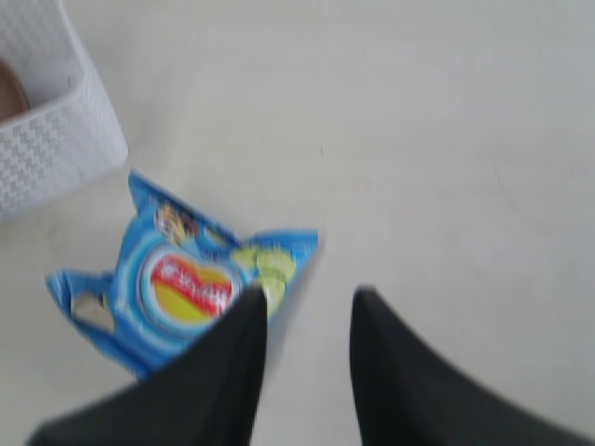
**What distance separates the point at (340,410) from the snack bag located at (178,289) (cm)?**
12.3 cm

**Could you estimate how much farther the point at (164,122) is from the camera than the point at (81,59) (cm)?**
8.3 cm

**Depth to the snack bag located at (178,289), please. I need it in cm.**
23.8 cm

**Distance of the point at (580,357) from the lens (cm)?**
28.0 cm

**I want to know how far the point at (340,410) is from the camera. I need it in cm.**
27.5 cm

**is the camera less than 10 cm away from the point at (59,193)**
no

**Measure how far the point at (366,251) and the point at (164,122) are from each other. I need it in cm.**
19.1 cm

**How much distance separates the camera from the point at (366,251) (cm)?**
31.4 cm

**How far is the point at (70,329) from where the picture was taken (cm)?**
30.3 cm

